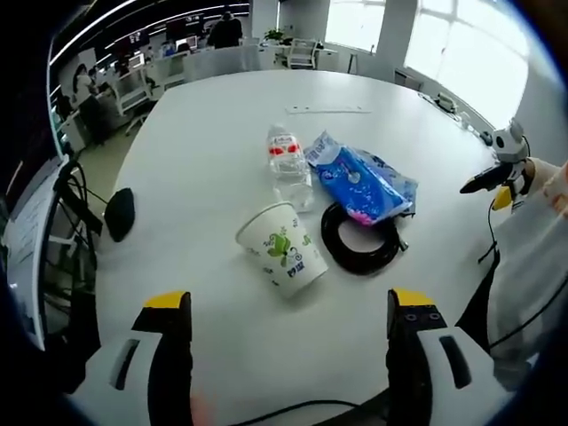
Range to the point at (310,358)?
~152 millimeters
What's the distance to the point at (187,221) from the camera position?
~237 millimeters
Quick one: the point at (266,66) or the point at (260,299), which is farther out from the camera?
the point at (266,66)
Straight-line distance, the point at (260,326) to the point at (405,85)?
~2580 millimeters
whats closer to the camera the point at (365,188) or the point at (405,85)
the point at (365,188)
depth of the point at (260,326)
~171 millimeters
